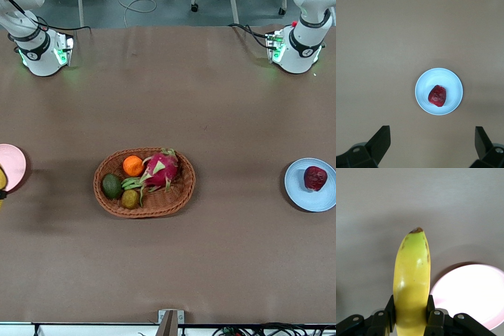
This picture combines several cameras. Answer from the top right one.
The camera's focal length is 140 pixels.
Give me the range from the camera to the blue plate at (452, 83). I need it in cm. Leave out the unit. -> 61.3
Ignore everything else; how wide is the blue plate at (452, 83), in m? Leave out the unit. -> 0.201
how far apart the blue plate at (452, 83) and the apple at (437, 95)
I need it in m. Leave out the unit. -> 0.104
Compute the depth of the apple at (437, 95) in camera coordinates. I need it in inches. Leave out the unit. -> 21.3
